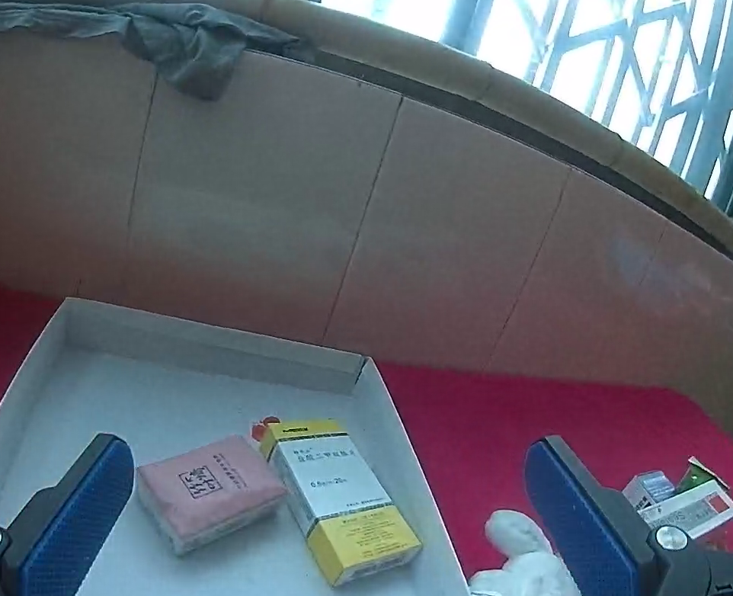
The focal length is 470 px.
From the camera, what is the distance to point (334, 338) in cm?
44.8

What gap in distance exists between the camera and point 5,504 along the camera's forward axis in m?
0.177

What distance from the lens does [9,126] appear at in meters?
0.279

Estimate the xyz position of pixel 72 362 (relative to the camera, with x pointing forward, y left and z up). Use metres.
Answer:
(0.295, 0.215, -0.048)

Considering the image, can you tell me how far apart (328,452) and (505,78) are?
1.199 feet

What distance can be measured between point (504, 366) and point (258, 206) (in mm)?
329

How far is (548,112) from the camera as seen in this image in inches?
17.15

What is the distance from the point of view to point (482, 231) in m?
0.437

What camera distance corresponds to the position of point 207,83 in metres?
0.300

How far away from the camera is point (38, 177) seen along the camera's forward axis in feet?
1.004

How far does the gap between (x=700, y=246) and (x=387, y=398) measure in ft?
1.723

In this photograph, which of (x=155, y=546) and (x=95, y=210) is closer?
(x=155, y=546)

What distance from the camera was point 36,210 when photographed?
1.040 feet

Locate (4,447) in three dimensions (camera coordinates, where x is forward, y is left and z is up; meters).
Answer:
(0.191, 0.196, -0.083)

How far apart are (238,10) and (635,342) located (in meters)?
0.618

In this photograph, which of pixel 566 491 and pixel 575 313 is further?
pixel 575 313

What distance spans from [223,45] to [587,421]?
523 millimetres

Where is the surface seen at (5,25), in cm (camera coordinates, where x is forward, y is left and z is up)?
(23.2, 26.9, 21.3)

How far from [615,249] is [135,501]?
0.531 meters

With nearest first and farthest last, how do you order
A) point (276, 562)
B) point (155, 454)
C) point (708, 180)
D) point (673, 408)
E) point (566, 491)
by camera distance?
point (566, 491) < point (276, 562) < point (155, 454) < point (673, 408) < point (708, 180)

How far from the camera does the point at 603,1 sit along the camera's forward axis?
0.577 m

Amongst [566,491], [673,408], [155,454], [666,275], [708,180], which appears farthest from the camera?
[708,180]

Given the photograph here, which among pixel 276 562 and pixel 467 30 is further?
pixel 467 30
